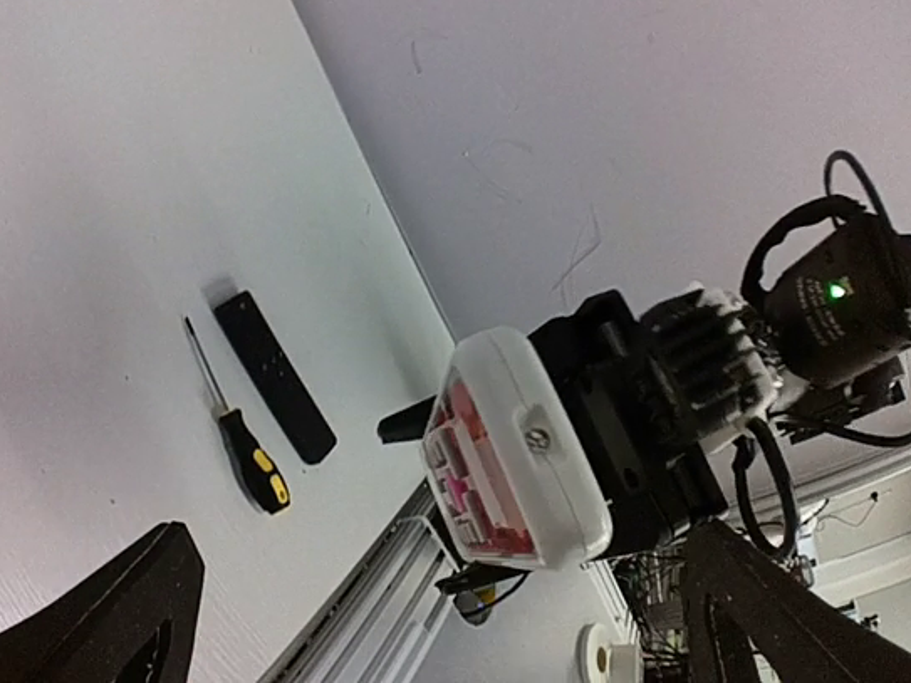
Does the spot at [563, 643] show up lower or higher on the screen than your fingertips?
Lower

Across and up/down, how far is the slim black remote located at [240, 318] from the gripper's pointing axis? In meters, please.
Left by 0.157 meters; down by 0.132 meters

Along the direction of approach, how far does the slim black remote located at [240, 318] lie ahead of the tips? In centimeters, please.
31.4 centimeters

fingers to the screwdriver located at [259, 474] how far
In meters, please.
0.323 meters

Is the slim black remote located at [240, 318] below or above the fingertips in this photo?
Above

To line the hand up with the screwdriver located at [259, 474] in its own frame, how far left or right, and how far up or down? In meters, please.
Left by 0.128 meters; down by 0.204 meters

